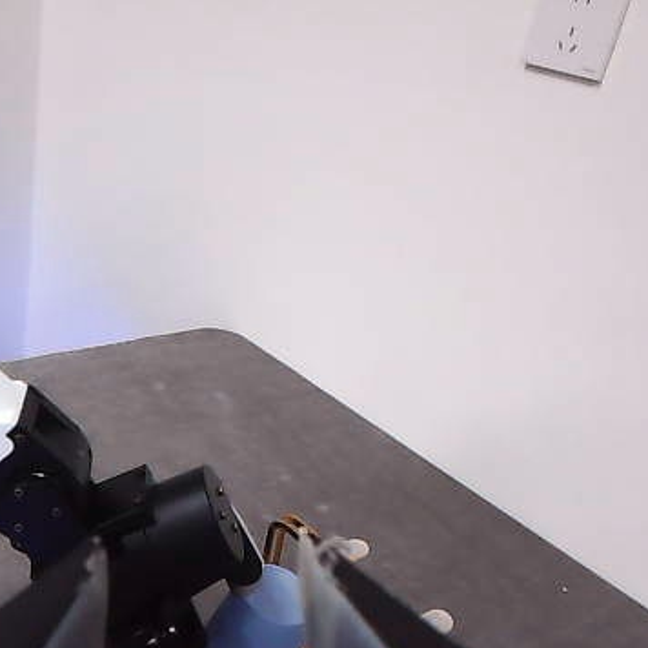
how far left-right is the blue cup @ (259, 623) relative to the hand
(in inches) right: 0.9
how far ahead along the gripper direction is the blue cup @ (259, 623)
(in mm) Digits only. 301
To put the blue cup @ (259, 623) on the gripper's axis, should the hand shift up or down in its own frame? down
